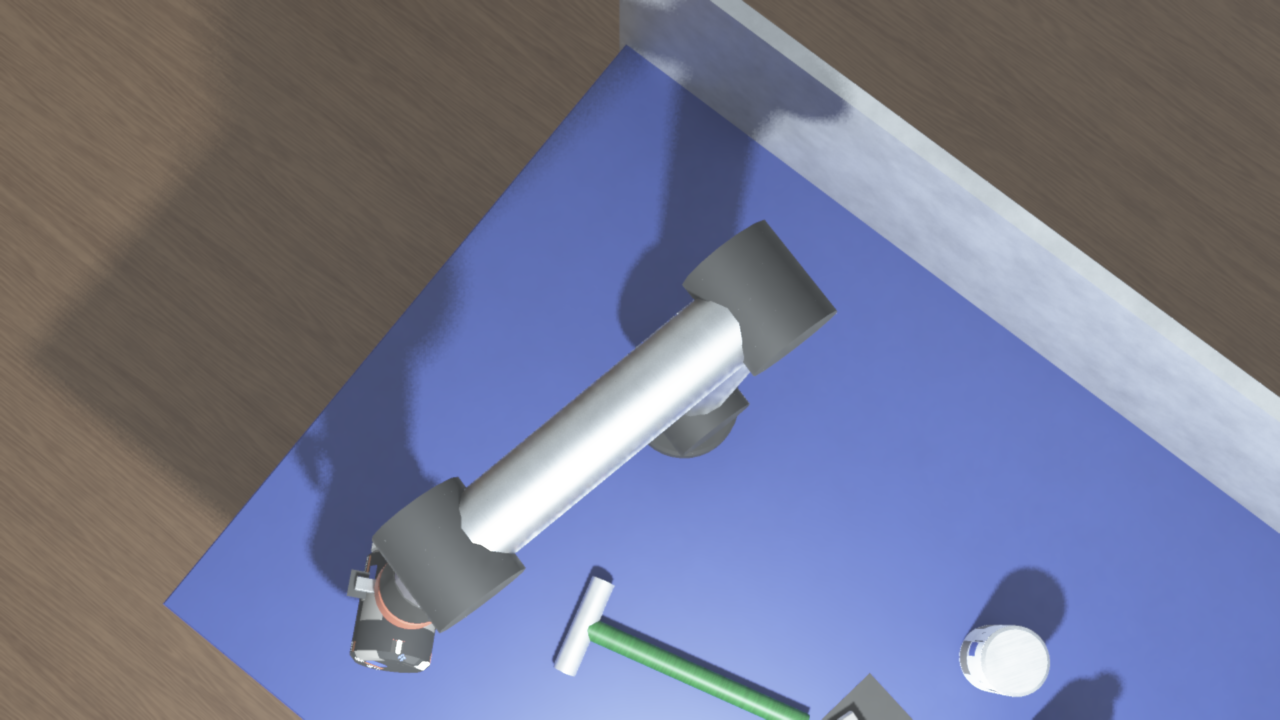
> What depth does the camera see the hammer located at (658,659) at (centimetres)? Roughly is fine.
166 cm
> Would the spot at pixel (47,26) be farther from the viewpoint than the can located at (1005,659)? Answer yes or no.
yes
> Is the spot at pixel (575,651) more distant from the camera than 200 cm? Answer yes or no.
no
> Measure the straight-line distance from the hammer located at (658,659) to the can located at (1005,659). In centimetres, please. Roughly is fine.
38 cm
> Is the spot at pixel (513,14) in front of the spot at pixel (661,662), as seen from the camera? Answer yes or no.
no
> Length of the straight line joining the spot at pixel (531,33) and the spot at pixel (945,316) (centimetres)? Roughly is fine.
110 cm
